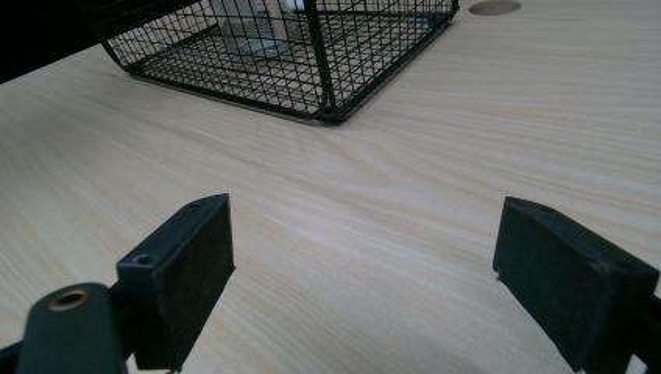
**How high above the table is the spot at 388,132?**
Approx. 0.0 centimetres

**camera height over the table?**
Approx. 12.9 centimetres

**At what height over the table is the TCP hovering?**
Approx. 4.8 centimetres

